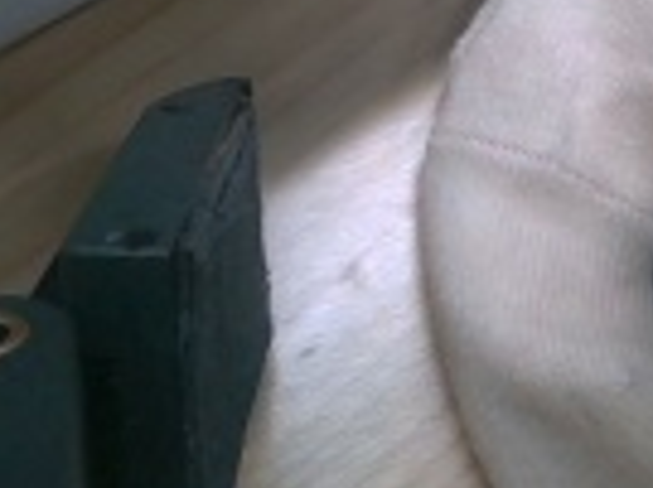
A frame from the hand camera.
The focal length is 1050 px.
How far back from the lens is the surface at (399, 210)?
~11.6 cm
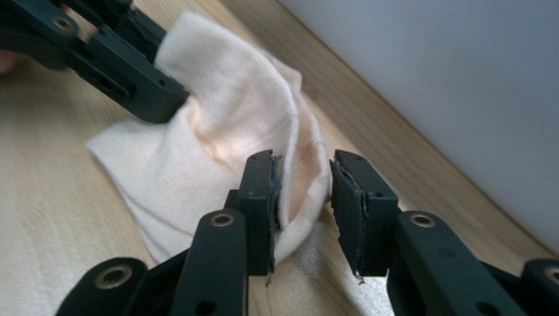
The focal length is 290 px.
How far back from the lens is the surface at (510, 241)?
~11.0 cm
